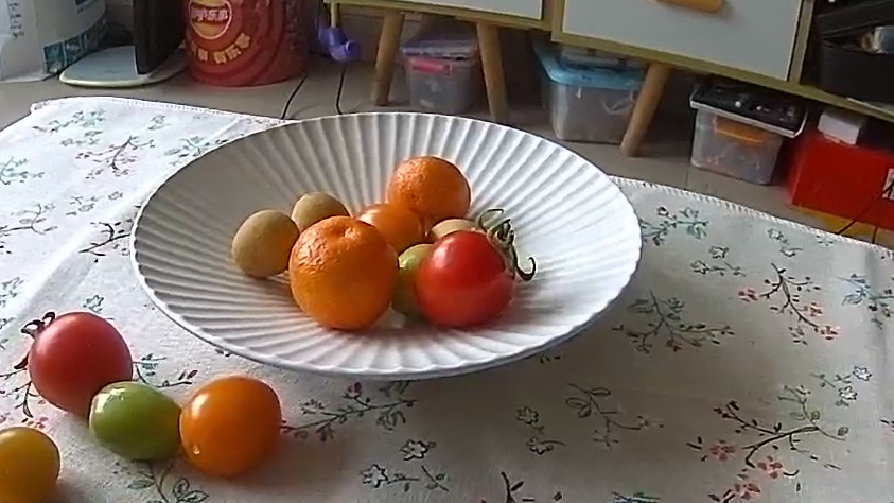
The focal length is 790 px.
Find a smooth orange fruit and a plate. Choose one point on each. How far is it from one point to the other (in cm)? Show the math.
Smooth orange fruit: pixel (342, 270), depth ≈ 28.6 cm
Plate: pixel (577, 226), depth ≈ 32.8 cm
Gap across the image ≈ 10.4 cm
Depth gap = 32.8 - 28.6 = 4.2 cm
Distance = √(gap across the image² + depth gap²) = √(10.4² + 4.2²) = 11.2 cm
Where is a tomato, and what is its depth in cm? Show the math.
Location: (465, 283)
Edge pixels: (420, 309), (501, 256)
Apparent span = √((501 - 420)² + (309 - 256)²) = 97 px
Actual span ≈ 3.5 cm
Depth = focal length · actual span / apparent span = 790 · 3.5 / 97 = 28.5 cm
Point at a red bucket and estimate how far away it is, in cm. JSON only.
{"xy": [247, 1], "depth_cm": 135.9}
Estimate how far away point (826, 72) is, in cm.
94.7
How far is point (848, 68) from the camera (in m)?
0.923
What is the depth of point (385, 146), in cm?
39.7
